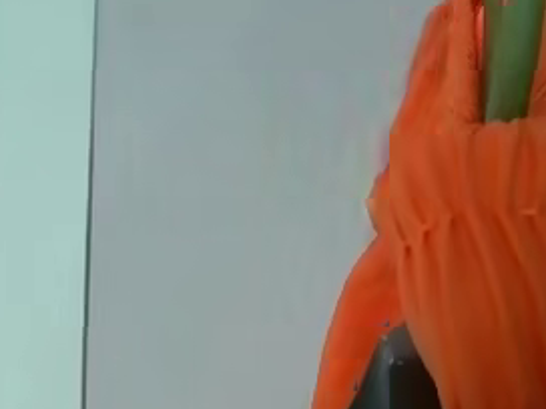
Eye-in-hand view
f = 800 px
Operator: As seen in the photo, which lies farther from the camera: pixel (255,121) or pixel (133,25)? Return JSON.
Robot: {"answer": "pixel (133,25)"}
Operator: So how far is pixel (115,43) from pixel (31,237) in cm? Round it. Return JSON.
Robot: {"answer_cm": 11}
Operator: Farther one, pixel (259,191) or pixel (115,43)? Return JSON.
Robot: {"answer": "pixel (115,43)"}
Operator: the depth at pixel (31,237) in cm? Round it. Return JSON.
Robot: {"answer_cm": 39}
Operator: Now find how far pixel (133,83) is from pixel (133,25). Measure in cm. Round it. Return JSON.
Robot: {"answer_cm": 4}
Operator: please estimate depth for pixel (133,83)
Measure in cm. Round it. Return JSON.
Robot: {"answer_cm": 41}
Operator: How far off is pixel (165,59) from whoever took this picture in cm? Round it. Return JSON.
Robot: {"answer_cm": 41}
